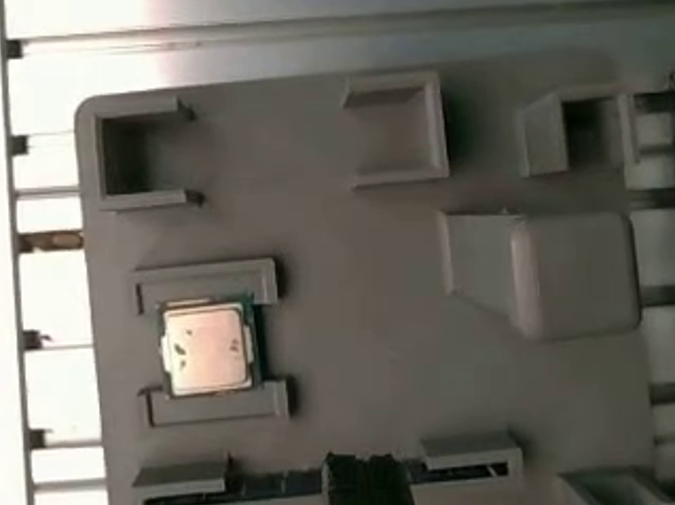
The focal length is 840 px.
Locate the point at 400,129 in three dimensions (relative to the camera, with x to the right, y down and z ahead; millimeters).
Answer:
(25, -49, 333)

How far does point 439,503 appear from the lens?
34.3 centimetres

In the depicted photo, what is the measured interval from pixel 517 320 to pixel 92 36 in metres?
0.220

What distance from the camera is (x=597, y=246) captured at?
19.9 centimetres

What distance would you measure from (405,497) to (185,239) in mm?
212

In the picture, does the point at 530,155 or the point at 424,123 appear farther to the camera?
the point at 530,155

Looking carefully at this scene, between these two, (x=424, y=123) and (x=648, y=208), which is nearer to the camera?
(x=424, y=123)

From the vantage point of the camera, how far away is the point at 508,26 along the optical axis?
0.341 m

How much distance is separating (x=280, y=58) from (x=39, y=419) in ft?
0.580

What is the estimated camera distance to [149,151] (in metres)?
0.330

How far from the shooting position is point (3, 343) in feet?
1.111

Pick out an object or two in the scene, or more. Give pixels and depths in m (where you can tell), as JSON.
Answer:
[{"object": "cpu", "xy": [204, 347], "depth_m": 0.321}, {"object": "grey fixture plate", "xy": [348, 184]}]

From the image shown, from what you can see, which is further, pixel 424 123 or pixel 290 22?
pixel 290 22

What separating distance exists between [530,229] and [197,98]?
0.174m

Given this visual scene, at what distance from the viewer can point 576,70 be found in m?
0.338

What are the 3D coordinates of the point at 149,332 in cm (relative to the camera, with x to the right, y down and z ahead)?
(-7.4, 3.1, 33.2)

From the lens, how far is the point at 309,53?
33.7cm

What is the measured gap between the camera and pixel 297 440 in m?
0.339
